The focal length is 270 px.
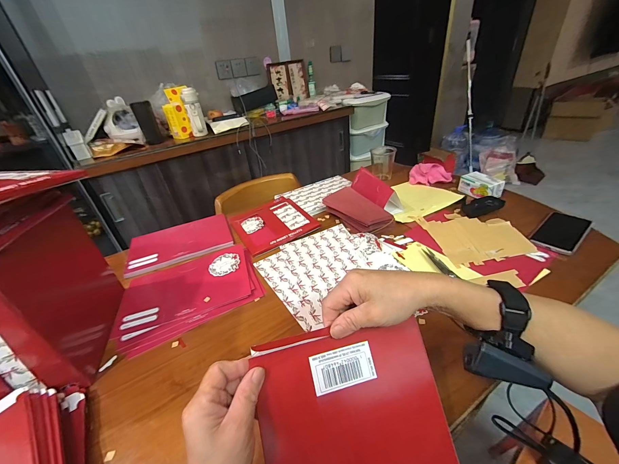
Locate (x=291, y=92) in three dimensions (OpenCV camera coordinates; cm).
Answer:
(-10.5, -82.2, 159.2)

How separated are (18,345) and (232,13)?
1.587m

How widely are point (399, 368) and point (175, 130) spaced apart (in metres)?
1.354

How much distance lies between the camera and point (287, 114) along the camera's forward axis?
1.462m

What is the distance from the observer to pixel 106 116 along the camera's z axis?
1.174m

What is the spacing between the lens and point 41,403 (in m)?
0.351

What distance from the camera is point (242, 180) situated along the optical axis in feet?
4.684

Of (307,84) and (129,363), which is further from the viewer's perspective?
(307,84)

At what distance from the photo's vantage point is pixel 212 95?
4.910ft

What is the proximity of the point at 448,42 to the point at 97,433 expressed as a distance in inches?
101.91

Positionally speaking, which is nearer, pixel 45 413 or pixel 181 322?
pixel 45 413

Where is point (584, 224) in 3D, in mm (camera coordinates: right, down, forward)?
(605, -17, 597)

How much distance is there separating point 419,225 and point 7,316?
2.456 ft

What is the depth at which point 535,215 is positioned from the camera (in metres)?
0.656

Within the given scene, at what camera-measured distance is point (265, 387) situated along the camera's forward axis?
28.1cm

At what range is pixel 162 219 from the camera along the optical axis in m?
1.312

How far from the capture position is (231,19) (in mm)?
1358

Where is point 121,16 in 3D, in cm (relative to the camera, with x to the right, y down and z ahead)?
(-82.8, -94.9, 119.1)

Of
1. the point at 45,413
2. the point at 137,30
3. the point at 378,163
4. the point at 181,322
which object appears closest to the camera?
the point at 45,413

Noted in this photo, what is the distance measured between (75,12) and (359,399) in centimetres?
168.8

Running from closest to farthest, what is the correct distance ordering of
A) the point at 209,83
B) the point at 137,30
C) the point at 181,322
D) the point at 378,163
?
the point at 181,322 → the point at 378,163 → the point at 137,30 → the point at 209,83

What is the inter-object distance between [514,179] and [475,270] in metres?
1.843

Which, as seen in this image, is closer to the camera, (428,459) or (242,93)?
(428,459)
